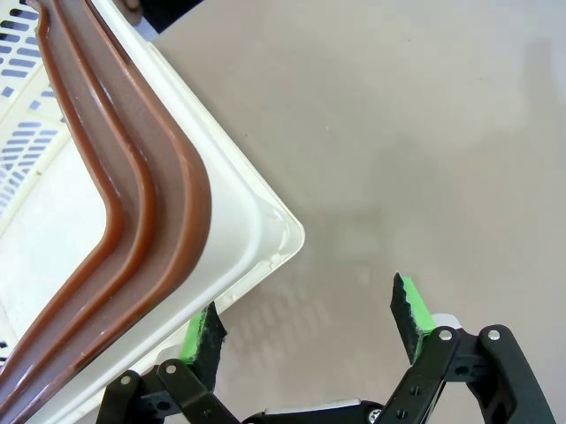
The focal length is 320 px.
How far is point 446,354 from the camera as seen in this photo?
8.2cm

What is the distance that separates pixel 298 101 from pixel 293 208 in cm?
9.0

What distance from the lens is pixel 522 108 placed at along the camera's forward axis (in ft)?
0.730

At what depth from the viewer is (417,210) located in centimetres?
23.3

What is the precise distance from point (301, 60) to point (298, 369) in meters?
0.259

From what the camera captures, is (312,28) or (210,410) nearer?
(210,410)

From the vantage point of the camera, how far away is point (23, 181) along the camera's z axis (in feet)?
0.921

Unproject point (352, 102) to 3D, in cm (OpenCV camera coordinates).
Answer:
(5.6, -9.4, 24.7)

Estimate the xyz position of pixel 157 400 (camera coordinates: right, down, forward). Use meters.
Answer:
(-0.040, 0.059, 0.086)

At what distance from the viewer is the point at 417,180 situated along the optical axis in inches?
9.23

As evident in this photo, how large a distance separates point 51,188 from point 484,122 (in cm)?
43.5

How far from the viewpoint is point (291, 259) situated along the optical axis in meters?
0.243

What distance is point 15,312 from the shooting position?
29.0 cm

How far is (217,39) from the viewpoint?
0.271 m

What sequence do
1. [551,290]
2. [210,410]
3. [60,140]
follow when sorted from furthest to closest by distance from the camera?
[60,140], [551,290], [210,410]

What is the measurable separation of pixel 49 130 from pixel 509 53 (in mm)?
469

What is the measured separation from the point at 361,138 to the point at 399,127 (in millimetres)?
33

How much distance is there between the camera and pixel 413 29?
0.243 meters

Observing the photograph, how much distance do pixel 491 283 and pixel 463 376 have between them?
6.62 inches

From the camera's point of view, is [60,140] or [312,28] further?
[60,140]

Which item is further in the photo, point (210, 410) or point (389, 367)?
point (389, 367)

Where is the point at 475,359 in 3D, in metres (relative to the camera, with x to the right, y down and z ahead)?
(0.063, 0.047, 0.084)

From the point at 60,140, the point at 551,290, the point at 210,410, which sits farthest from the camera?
the point at 60,140
